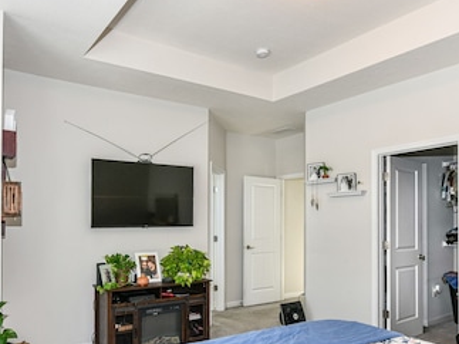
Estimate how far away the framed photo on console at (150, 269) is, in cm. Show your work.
Edge pixels: (149, 251), (149, 282)
Actual size ≈ 30.4 cm
Size in pixels = 282 - 251 = 31 px
Focal length ≈ 400 px
Distance from the camera = focal length · actual size / size in pixels = 400 · 30.4 / 31 = 392.3 cm
